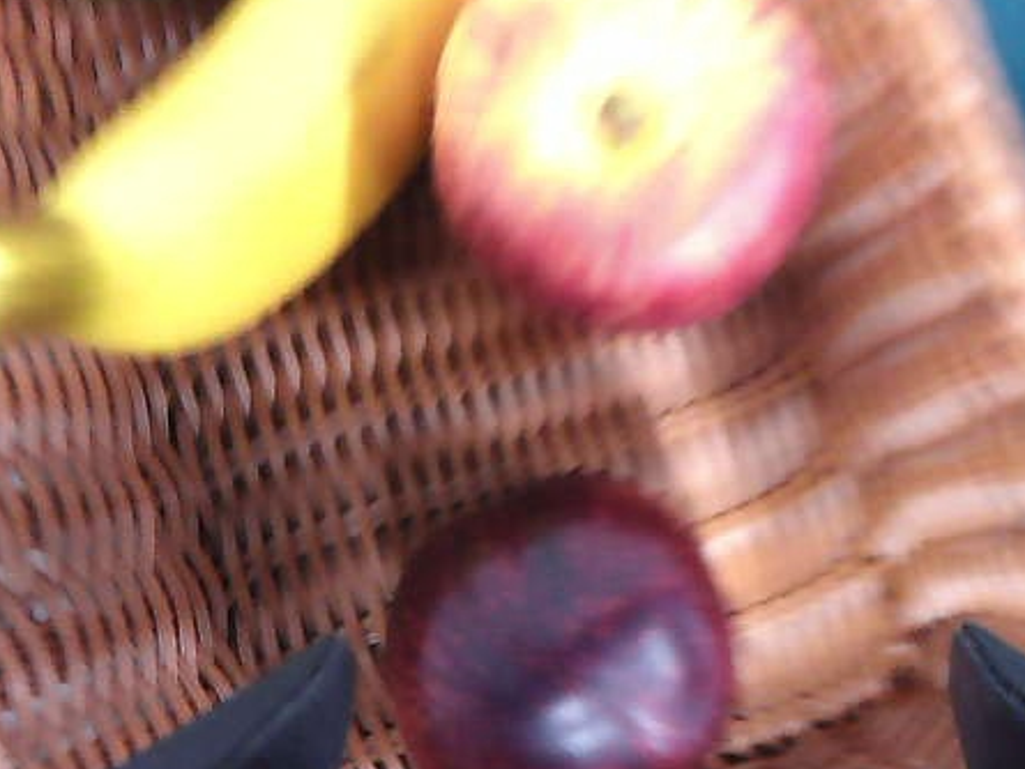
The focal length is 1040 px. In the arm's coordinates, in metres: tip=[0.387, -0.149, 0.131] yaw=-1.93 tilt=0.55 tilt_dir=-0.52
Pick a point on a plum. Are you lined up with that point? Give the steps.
Plum: pixel (560, 650)
Spot straight below the gripper: (642, 647)
Gap right in the image ≈ -0.013 m
Gap up in the image ≈ 0.000 m
Image right, in the arm's axes = (cos(yaw), sin(yaw)) = (cos(-1.93), sin(-1.93)) = (-0.352, -0.936)
Image up, in the arm's axes = (-sin(yaw), cos(yaw)) = (0.936, -0.352)
Move = gap right × image right + gap up × image up = -0.013 × (-0.352, -0.936) + 0.000 × (0.936, -0.352) = (0.005, 0.012) m
Target = tip + move = (0.387, -0.149) + (0.005, 0.012) = (0.392, -0.137) m
Length of the move = √(0.005² + 0.012²) = 0.013 m
Lined up (within 0.02 m)? 0.013 < 0.02, so yes
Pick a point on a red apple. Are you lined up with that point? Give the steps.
Red apple: pixel (627, 111)
Spot straight below the gripper: (642, 647)
Gap right in the image ≈ -0.003 m
Gap up in the image ≈ 0.081 m
Image right, in the arm's axes = (cos(yaw), sin(yaw)) = (cos(-1.93), sin(-1.93)) = (-0.352, -0.936)
Image up, in the arm's axes = (-sin(yaw), cos(yaw)) = (0.936, -0.352)
Move = gap right × image right + gap up × image up = -0.003 × (-0.352, -0.936) + 0.081 × (0.936, -0.352) = (0.077, -0.026) m
Target = tip + move = (0.387, -0.149) + (0.077, -0.026) = (0.464, -0.175) m
Length of the move = √(0.077² + (-0.026)²) = 0.081 m
Lined up (within 0.02 m)? 0.081 ≥ 0.02, so no
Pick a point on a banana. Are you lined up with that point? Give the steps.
Banana: pixel (249, 155)
Spot straight below the gripper: (642, 647)
Gap right in the image ≈ -0.062 m
Gap up in the image ≈ 0.078 m
Image right, in the arm's axes = (cos(yaw), sin(yaw)) = (cos(-1.93), sin(-1.93)) = (-0.352, -0.936)
Image up, in the arm's axes = (-sin(yaw), cos(yaw)) = (0.936, -0.352)
Move = gap right × image right + gap up × image up = -0.062 × (-0.352, -0.936) + 0.078 × (0.936, -0.352) = (0.095, 0.031) m
Target = tip + move = (0.387, -0.149) + (0.095, 0.031) = (0.482, -0.118) m
Length of the move = √(0.095² + 0.031²) = 0.100 m
Lined up (within 0.02 m)? 0.100 ≥ 0.02, so no
